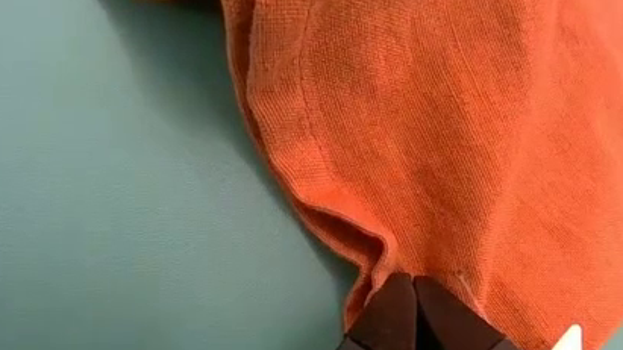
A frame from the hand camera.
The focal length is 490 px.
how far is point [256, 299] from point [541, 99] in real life 92mm
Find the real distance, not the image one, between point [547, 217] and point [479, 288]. 30mm
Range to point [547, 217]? 126mm
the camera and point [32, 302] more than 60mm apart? Yes
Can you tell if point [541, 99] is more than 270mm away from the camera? No
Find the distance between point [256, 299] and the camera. 118mm
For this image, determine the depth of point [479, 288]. 113mm
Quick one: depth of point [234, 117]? 127mm
